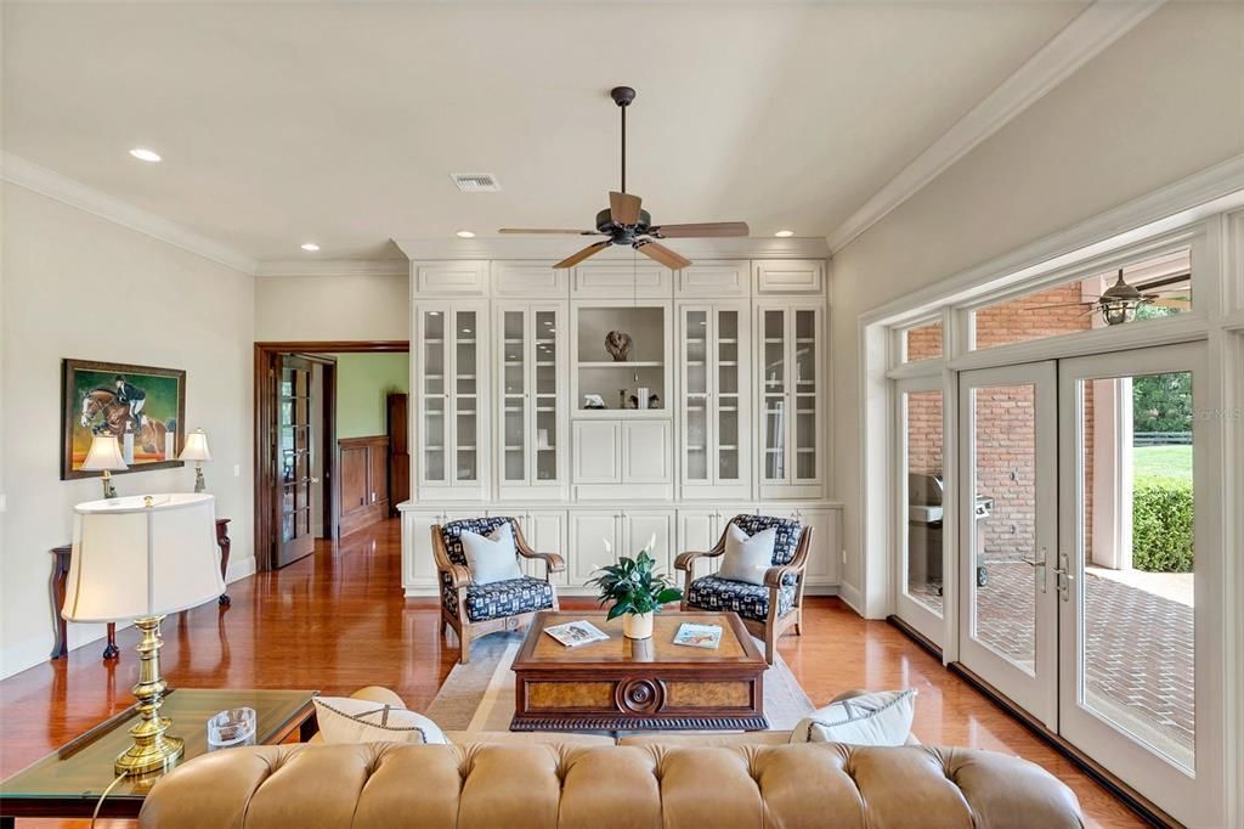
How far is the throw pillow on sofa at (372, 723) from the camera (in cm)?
143.8
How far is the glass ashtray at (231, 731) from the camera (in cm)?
163.0
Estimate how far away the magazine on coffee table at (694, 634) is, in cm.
290.4
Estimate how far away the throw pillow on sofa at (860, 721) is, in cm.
143.0
